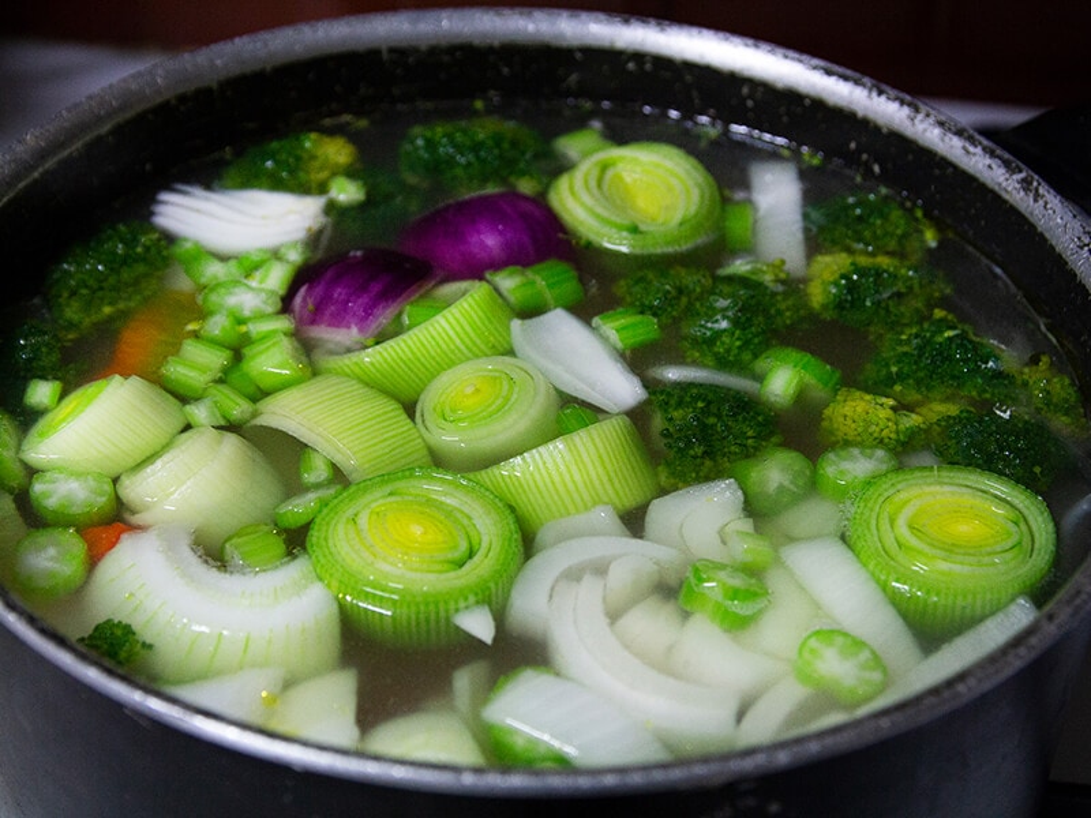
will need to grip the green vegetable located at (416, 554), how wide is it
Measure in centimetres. 4.6 centimetres.
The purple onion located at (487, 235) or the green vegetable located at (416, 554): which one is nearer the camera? The green vegetable.
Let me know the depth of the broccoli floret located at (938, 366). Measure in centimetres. 51.4 centimetres.
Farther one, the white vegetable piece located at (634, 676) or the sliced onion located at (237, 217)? The sliced onion.
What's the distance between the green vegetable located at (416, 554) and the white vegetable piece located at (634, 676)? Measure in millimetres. 56 millimetres.
